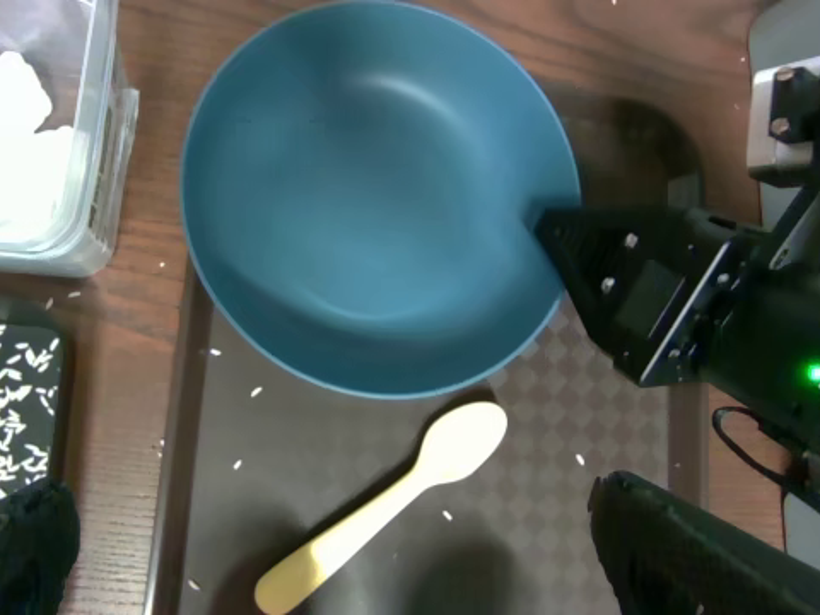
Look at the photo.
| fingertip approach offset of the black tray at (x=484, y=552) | 14.2 centimetres |
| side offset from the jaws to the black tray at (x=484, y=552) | 8.4 centimetres right |
